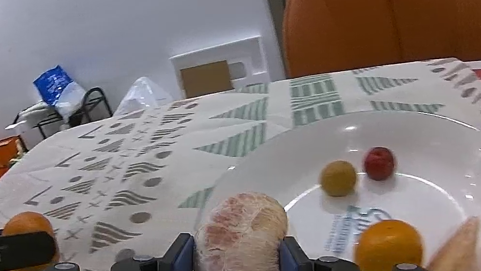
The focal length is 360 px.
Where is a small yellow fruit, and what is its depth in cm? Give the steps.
Position in the image: (338, 178)
Opposite edges: (319, 178), (357, 178)
Size in the image = 357 - 319 = 38 px
Physical size ≈ 2.8 cm
Distance = focal length * physical size / size in the image = 360 * 2.8 / 38 = 26.5 cm
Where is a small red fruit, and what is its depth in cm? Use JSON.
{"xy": [380, 163], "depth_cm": 24.9}
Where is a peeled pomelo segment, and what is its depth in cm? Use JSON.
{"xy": [246, 263], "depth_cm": 11.6}
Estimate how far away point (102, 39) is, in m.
1.79
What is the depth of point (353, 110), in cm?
36.5
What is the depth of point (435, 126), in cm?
24.4
